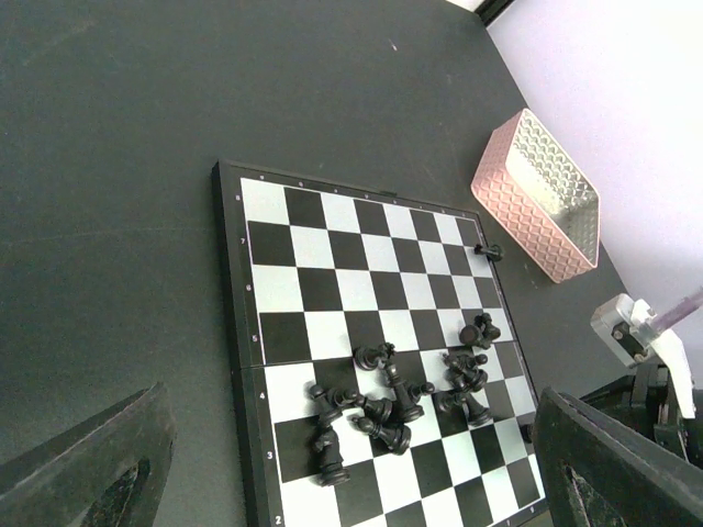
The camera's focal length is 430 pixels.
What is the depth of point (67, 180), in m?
0.240
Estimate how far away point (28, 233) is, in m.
0.219
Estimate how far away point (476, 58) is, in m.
0.669
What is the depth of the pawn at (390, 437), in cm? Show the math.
Actual size ≈ 3.0 cm
Opposite edges: (362, 432), (410, 441)
Size in pixels = √((410 - 362)² + (441 - 432)²) = 49 px
Depth = focal length × actual size / size in pixels = 430 × 3.0 / 49 = 26.3 cm
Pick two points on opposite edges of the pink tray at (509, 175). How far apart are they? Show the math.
Actual size ≈ 20.3 cm
Opposite edges: (490, 139), (596, 264)
Size in pixels = √((596 - 490)² + (264 - 139)²) = 164 px
